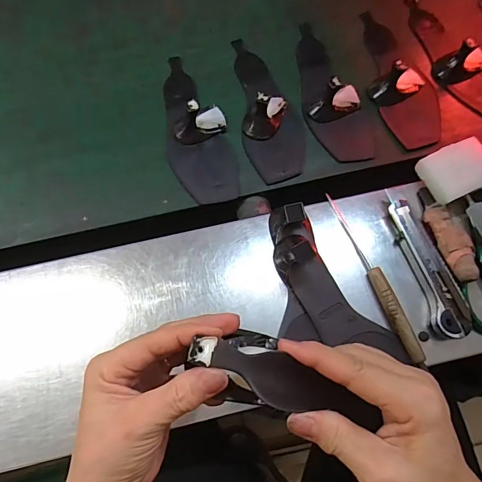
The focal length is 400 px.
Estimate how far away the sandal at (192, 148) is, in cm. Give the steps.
Edge pixels: (165, 79), (236, 198)
Real size ≈ 17.6 cm
Apparent size = √((236 - 165)² + (198 - 79)²) = 139 px
Depth = focal length · real size / apparent size = 400 · 17.6 / 139 = 50.6 cm
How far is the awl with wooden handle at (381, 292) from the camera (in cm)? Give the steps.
Edge pixels: (334, 202), (416, 365)
Real size ≈ 19.2 cm
Apparent size = √((416 - 334)² + (365 - 202)²) = 182 px
Depth = focal length · real size / apparent size = 400 · 19.2 / 182 = 42.2 cm
